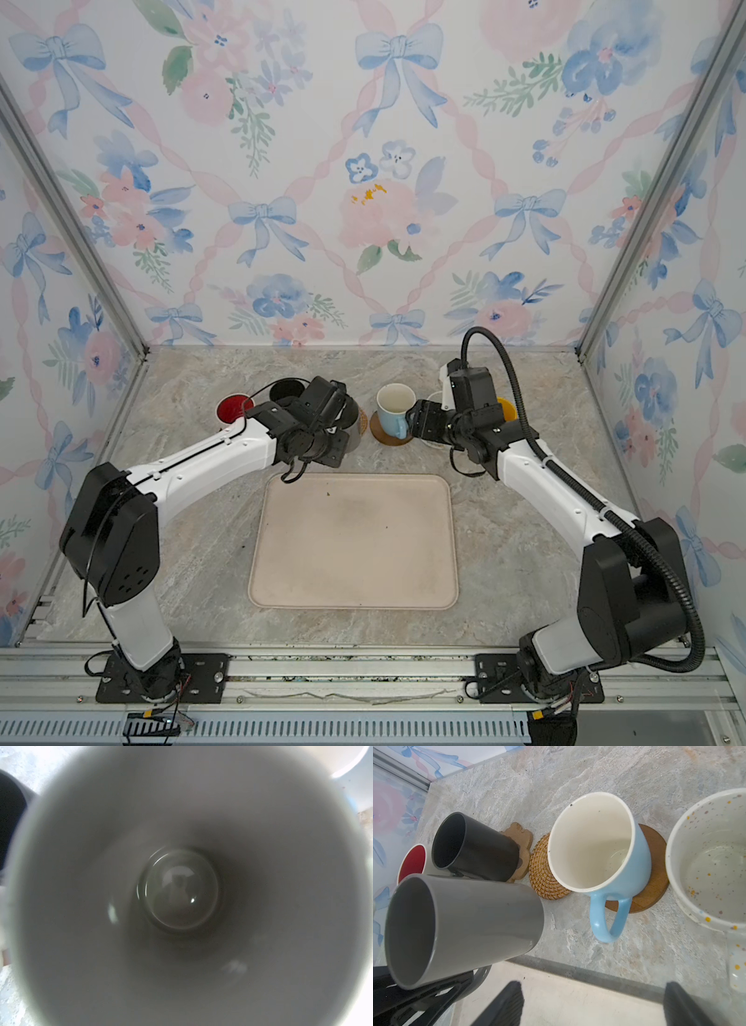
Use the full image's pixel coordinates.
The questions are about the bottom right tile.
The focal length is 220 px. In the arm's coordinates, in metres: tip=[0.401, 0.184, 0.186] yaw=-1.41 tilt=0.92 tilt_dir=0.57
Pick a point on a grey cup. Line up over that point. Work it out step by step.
Grey cup: pixel (459, 924)
Going straight down, the gripper lands at: (662, 969)
Gap right in the picture: about -0.112 m
Gap up in the picture: about 0.035 m
Picture right, in the arm's axes = (cos(yaw), sin(yaw)) = (cos(-1.41), sin(-1.41)) = (0.160, -0.987)
Picture up, in the arm's axes = (-sin(yaw), cos(yaw)) = (0.987, 0.160)
Move = gap right * picture right + gap up * picture up = -0.112 * (0.160, -0.987) + 0.035 * (0.987, 0.160) = (0.017, 0.116) m
Target = tip + move = (0.401, 0.184) + (0.017, 0.116) = (0.418, 0.300) m
Length of the move = sqrt(0.017^2 + 0.116^2) = 0.117 m
Lined up before the move (within 0.02 m)? 0.117 >= 0.02, so no
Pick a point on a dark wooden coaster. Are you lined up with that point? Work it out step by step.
Dark wooden coaster: pixel (653, 883)
Going straight down, the gripper lands at: (662, 969)
Gap right in the picture: about 0.003 m
Gap up in the picture: about 0.087 m
Picture right, in the arm's axes = (cos(yaw), sin(yaw)) = (cos(-1.41), sin(-1.41)) = (0.160, -0.987)
Picture up, in the arm's axes = (-sin(yaw), cos(yaw)) = (0.987, 0.160)
Move = gap right * picture right + gap up * picture up = 0.003 * (0.160, -0.987) + 0.087 * (0.987, 0.160) = (0.086, 0.011) m
Target = tip + move = (0.401, 0.184) + (0.086, 0.011) = (0.487, 0.195) m
Length of the move = sqrt(0.086^2 + 0.011^2) = 0.087 m
Lined up (within 0.02 m)? 0.087 >= 0.02, so no
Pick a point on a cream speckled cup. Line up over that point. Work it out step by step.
Cream speckled cup: pixel (745, 856)
Going straight down, the gripper lands at: (662, 969)
Gap right in the picture: about 0.095 m
Gap up in the picture: about 0.099 m
Picture right, in the arm's axes = (cos(yaw), sin(yaw)) = (cos(-1.41), sin(-1.41)) = (0.160, -0.987)
Picture up, in the arm's axes = (-sin(yaw), cos(yaw)) = (0.987, 0.160)
Move = gap right * picture right + gap up * picture up = 0.095 * (0.160, -0.987) + 0.099 * (0.987, 0.160) = (0.113, -0.078) m
Target = tip + move = (0.401, 0.184) + (0.113, -0.078) = (0.514, 0.106) m
Length of the move = sqrt(0.113^2 + (-0.078)^2) = 0.137 m
Lined up before the move (within 0.02 m)? 0.137 >= 0.02, so no
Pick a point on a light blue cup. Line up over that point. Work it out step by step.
Light blue cup: pixel (601, 849)
Going straight down, the gripper lands at: (662, 969)
Gap right in the picture: about -0.047 m
Gap up in the picture: about 0.124 m
Picture right, in the arm's axes = (cos(yaw), sin(yaw)) = (cos(-1.41), sin(-1.41)) = (0.160, -0.987)
Picture up, in the arm's axes = (-sin(yaw), cos(yaw)) = (0.987, 0.160)
Move = gap right * picture right + gap up * picture up = -0.047 * (0.160, -0.987) + 0.124 * (0.987, 0.160) = (0.115, 0.066) m
Target = tip + move = (0.401, 0.184) + (0.115, 0.066) = (0.516, 0.250) m
Length of the move = sqrt(0.115^2 + 0.066^2) = 0.133 m
Lined up before the move (within 0.02 m)? 0.133 >= 0.02, so no
